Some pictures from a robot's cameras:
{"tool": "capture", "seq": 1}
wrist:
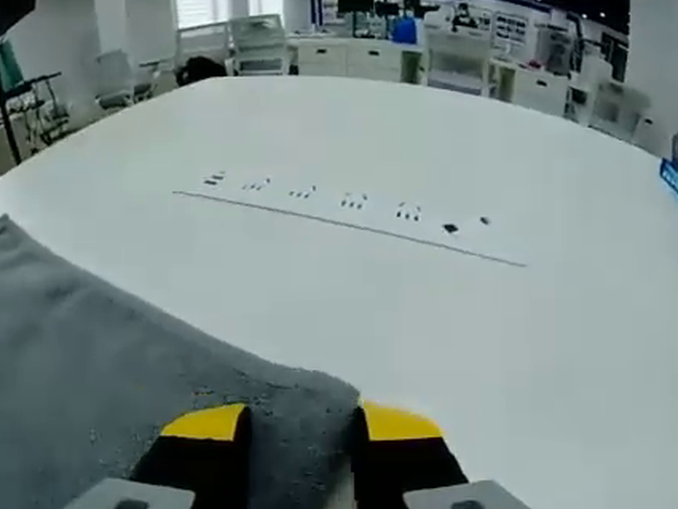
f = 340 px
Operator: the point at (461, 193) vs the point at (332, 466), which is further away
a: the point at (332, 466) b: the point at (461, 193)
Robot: b
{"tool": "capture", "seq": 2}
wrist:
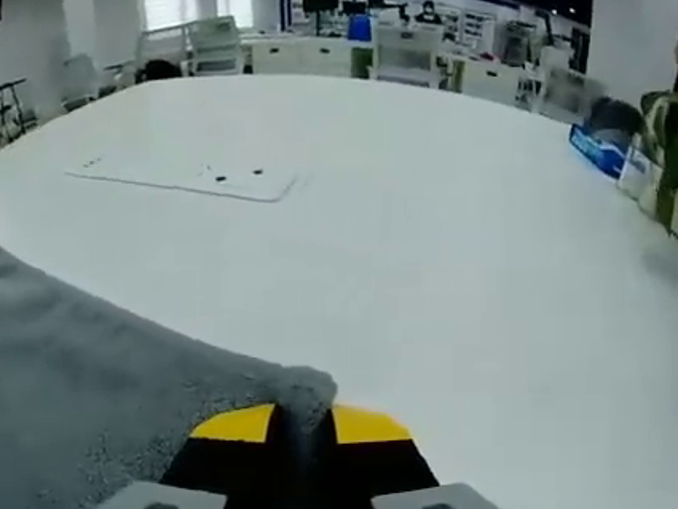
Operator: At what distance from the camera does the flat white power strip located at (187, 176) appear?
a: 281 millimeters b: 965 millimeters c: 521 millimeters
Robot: a
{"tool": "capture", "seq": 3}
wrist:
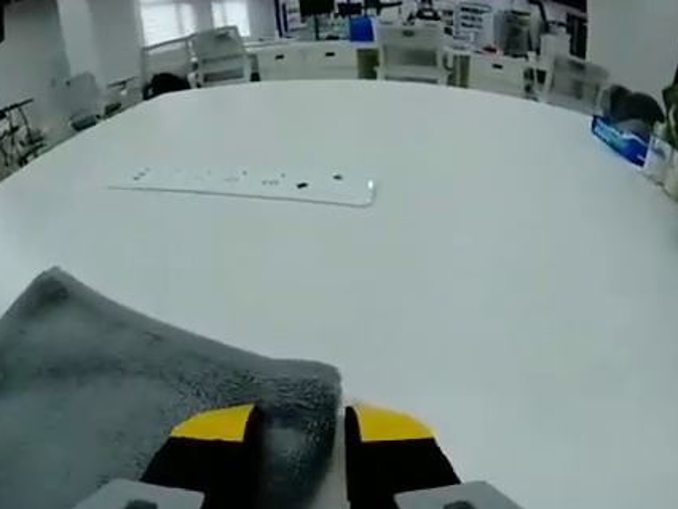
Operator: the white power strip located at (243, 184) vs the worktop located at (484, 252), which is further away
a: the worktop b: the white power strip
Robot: b
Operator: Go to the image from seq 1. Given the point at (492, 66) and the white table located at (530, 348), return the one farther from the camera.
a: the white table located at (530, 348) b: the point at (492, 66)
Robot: b
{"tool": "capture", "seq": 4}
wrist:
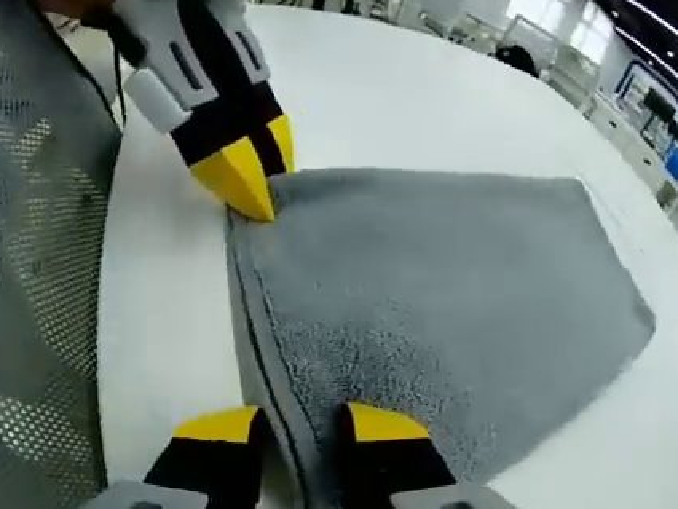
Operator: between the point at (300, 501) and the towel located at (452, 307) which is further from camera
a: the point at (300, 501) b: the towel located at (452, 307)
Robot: b
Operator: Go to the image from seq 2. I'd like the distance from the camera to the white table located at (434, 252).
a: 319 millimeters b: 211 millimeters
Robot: b
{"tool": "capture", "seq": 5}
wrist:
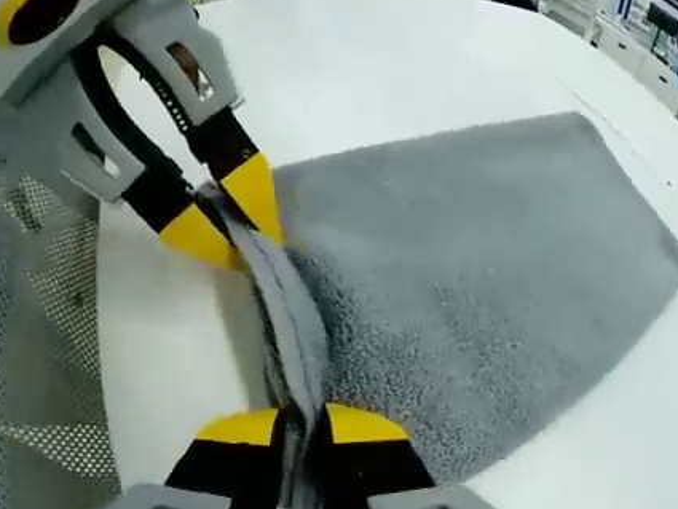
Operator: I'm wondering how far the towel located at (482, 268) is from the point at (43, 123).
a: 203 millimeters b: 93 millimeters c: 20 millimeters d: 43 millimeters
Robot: a
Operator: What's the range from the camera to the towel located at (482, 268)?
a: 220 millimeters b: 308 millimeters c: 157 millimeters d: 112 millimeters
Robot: c
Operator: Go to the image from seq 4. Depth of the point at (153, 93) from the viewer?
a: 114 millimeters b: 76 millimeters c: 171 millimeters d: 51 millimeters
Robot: a
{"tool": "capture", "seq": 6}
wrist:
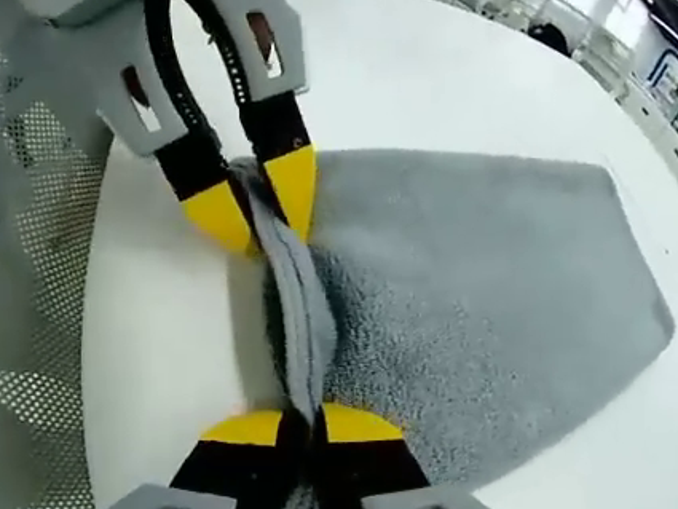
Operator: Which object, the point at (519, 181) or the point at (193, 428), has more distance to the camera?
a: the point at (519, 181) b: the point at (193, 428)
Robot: a
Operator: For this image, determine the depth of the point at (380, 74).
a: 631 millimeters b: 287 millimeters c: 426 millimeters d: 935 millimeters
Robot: b
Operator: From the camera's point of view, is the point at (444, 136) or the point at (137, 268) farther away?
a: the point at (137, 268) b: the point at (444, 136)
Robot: b
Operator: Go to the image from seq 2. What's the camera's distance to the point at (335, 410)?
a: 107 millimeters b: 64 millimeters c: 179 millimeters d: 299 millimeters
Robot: a
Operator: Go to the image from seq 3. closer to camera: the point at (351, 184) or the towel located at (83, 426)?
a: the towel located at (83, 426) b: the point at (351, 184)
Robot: a
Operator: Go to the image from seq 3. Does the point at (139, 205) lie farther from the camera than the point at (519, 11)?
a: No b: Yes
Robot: a
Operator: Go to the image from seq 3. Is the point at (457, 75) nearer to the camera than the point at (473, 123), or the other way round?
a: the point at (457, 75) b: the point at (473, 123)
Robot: b
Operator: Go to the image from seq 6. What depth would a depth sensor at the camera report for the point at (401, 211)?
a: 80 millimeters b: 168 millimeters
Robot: b
